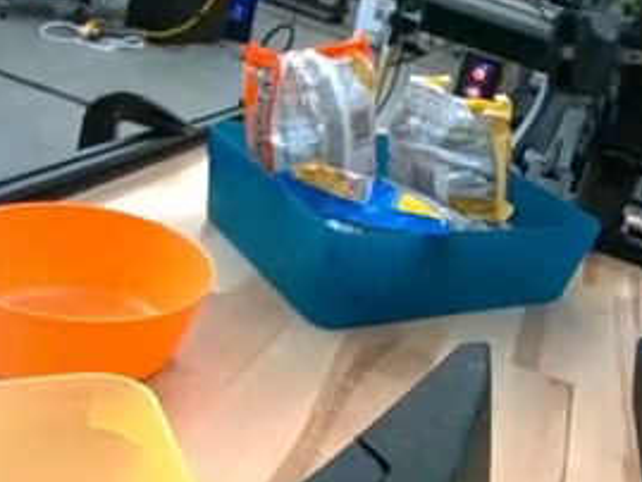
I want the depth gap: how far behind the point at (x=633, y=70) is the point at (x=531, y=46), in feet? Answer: 1.9
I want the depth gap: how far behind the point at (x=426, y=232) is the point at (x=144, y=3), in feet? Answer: 12.7
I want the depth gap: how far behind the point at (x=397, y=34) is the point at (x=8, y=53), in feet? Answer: 7.8
